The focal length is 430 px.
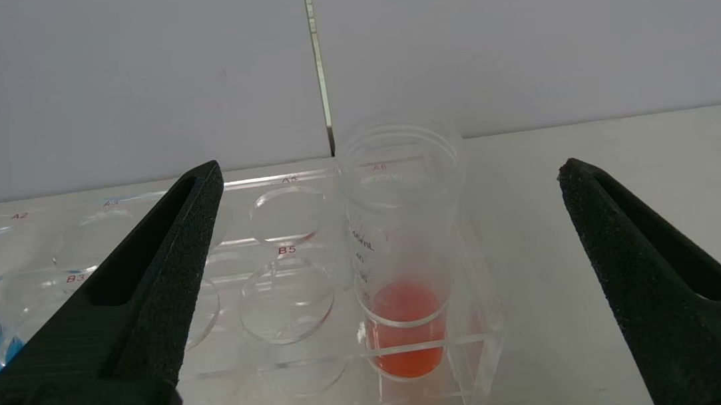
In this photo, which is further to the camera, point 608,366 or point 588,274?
point 588,274

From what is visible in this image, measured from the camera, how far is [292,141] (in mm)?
292

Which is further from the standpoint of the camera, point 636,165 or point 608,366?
point 636,165

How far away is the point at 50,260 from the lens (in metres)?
0.267

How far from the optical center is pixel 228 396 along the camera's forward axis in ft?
0.635

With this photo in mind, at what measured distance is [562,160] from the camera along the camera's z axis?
11.48 inches

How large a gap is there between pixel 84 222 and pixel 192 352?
0.143 metres

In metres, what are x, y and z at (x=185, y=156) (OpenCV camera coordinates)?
(-0.121, -0.032, 0.295)

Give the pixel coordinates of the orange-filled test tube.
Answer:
(403, 255)

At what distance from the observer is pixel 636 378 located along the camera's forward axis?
0.188 meters

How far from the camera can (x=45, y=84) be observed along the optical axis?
9.80 inches

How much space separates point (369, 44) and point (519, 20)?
0.295ft

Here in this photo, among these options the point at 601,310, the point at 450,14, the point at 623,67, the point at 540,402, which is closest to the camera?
the point at 540,402

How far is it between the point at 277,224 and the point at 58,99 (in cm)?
15.5

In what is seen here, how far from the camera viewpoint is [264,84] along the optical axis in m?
0.262

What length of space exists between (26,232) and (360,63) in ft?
0.822

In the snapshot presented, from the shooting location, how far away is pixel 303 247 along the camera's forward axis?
9.44 inches

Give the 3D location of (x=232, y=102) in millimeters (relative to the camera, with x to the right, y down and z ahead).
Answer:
(-81, -63, 268)
